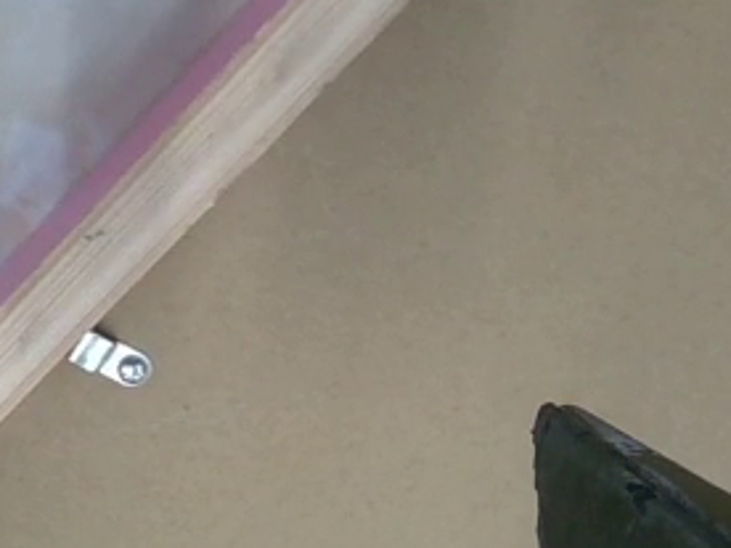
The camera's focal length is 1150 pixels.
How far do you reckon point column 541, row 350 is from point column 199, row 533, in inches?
3.3 in.
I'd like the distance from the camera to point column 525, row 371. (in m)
0.252 m.
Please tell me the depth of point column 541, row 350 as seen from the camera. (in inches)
9.9 in.
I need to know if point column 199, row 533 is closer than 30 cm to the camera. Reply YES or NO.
YES.
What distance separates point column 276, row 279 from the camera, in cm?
22.9 cm.
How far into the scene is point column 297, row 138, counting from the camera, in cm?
21.8 cm.
